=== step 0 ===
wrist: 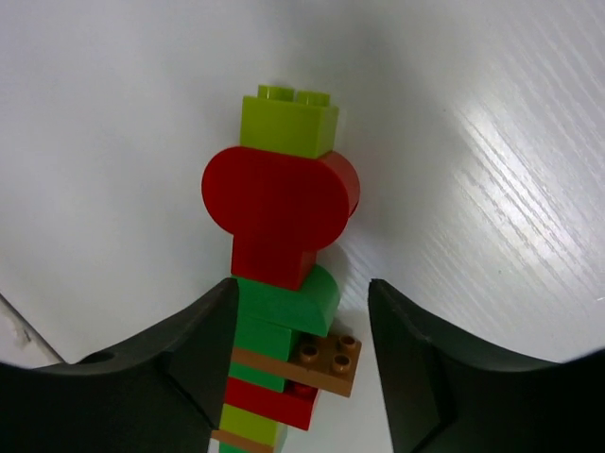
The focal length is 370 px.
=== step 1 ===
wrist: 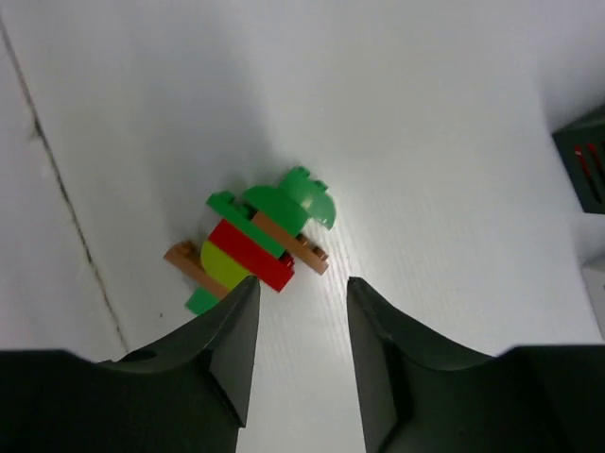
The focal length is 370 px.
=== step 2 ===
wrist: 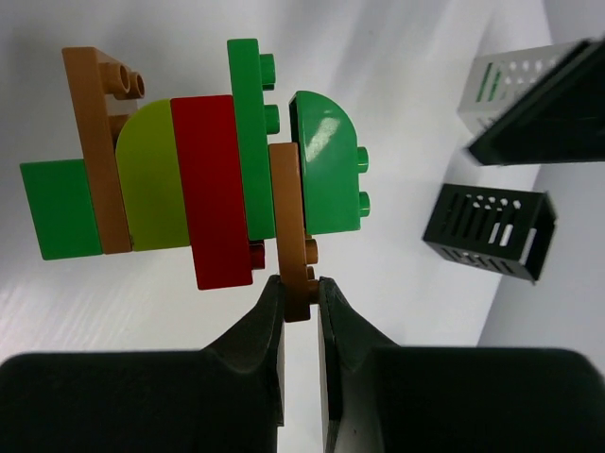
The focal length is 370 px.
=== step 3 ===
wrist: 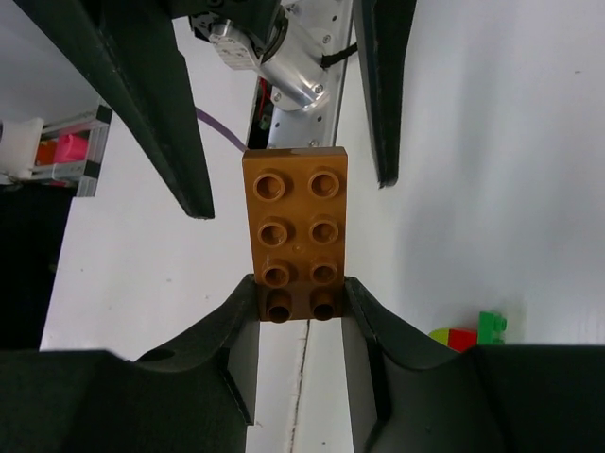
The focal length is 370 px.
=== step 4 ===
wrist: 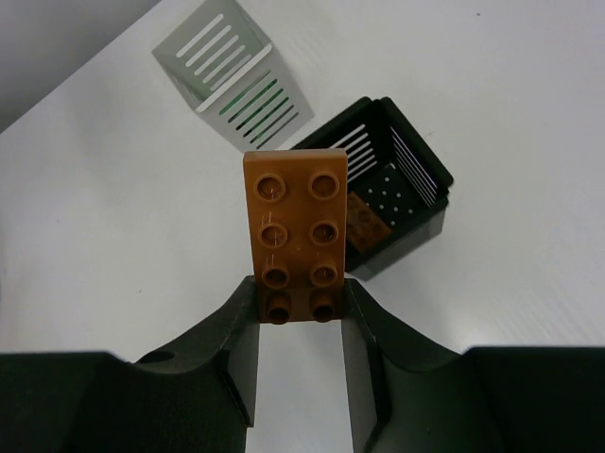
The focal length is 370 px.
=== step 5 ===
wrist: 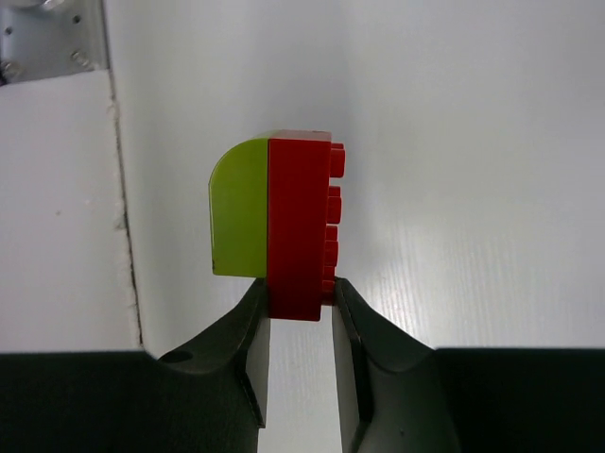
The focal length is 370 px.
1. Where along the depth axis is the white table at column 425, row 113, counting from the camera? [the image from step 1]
29.1 cm
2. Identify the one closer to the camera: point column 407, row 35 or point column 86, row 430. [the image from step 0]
point column 86, row 430
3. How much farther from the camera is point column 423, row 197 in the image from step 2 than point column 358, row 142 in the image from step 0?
24.8 cm
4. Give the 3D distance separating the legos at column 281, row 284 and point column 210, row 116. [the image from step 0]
8.7 cm
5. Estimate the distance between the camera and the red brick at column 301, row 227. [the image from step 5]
12.0 cm
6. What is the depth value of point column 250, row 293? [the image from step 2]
27.2 cm
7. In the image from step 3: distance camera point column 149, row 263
54.3 cm
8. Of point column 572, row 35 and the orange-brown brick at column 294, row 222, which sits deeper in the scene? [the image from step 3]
point column 572, row 35
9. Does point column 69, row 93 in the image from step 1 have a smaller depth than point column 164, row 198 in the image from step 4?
yep
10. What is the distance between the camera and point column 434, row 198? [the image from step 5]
27.1 cm
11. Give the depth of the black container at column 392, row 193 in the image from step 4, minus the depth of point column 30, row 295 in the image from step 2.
13.4 cm
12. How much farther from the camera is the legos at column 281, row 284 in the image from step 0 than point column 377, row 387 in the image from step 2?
12.3 cm
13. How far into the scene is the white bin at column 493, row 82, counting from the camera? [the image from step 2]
40.7 cm
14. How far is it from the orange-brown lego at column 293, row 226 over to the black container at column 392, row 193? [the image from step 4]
21.0 cm
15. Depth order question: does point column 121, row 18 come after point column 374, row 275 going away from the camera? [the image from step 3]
nope
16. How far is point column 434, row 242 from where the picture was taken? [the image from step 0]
16.9 cm
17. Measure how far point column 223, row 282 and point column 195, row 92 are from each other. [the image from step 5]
15.0 cm
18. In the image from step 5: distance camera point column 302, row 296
12.8 cm
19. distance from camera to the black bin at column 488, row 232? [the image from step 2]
37.8 cm
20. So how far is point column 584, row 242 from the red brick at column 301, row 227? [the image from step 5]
24.3 cm
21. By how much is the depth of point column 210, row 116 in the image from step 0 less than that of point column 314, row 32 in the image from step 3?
24.2 cm
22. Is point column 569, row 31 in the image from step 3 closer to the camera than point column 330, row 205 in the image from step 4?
nope
